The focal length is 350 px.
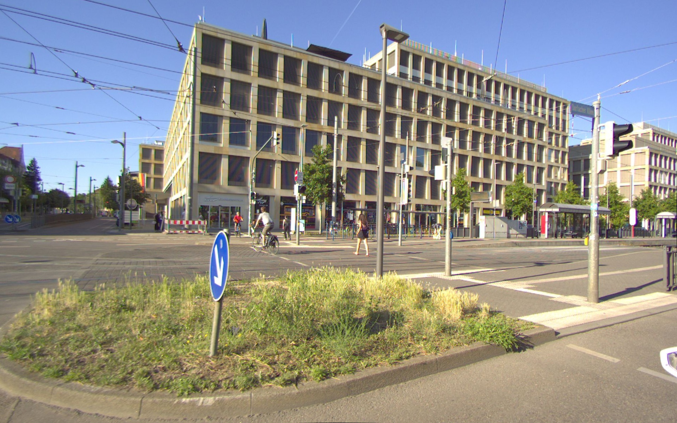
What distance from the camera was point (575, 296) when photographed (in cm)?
648

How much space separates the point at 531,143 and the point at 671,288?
60.3 meters

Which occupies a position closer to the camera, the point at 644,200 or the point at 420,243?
the point at 420,243

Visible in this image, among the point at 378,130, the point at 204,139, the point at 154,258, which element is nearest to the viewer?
the point at 378,130

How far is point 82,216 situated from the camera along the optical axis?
63.4 metres

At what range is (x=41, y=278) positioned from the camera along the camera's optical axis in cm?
762

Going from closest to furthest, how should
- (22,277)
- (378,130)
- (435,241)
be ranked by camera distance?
(378,130) < (22,277) < (435,241)

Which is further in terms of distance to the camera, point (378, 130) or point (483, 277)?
point (483, 277)

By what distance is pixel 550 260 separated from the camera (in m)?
13.4

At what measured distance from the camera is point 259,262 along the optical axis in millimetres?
10922

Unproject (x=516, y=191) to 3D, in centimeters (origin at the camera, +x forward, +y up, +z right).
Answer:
(4680, 290, 2360)

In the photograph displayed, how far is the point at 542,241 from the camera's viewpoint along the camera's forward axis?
77.4 ft

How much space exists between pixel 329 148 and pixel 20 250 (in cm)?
2404

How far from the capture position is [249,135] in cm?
3607

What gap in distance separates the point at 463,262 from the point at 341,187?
22276mm

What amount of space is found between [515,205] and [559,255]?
3520cm

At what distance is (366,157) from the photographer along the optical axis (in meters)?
43.5

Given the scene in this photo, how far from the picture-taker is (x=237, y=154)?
117ft

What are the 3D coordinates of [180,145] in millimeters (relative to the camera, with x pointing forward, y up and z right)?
(45337, 8590, -21044)

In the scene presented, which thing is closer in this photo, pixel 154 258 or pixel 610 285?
pixel 610 285

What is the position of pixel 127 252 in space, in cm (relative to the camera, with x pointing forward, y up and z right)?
(1272, -134, -783)

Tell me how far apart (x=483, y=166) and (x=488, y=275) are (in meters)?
49.8

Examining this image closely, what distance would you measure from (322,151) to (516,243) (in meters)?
18.3
